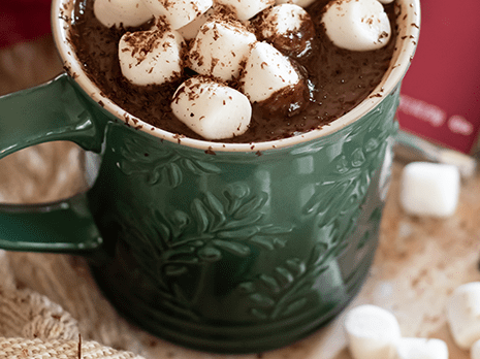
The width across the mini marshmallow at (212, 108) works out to 0.5 inches.
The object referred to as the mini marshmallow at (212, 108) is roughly 0.7 inches long.
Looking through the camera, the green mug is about 12.4 inches away.
